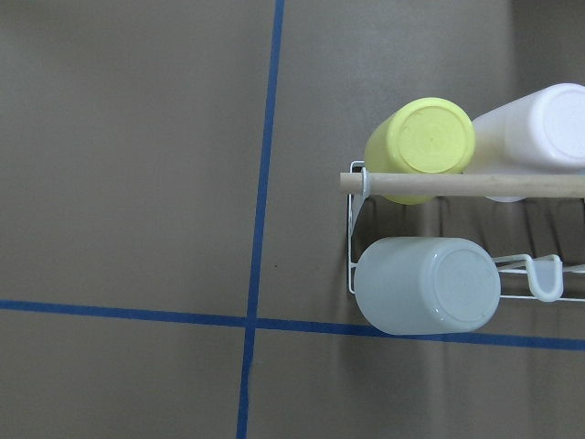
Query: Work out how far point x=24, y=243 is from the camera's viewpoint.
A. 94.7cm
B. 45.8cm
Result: B
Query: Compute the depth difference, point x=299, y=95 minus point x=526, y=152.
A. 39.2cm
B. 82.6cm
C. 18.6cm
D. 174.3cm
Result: C
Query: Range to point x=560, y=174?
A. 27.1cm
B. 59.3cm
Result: A
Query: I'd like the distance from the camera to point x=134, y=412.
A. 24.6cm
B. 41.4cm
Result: B
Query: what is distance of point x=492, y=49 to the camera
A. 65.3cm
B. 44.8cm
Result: B
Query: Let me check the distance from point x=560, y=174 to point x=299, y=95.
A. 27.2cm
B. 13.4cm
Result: A
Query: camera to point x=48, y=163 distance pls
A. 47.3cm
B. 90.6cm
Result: A
